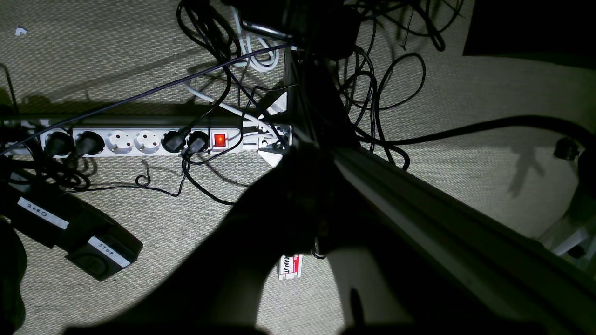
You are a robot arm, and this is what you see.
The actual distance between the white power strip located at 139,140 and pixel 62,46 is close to 21.9 centimetres.
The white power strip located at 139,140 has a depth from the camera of 42.2 centimetres.
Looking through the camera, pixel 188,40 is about 46.6 centimetres away.
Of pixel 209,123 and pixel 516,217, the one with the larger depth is pixel 516,217.
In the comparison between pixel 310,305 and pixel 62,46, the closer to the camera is pixel 62,46.
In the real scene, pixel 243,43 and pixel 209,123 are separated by 15.9 centimetres, point to point.
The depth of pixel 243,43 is 46.4 centimetres.
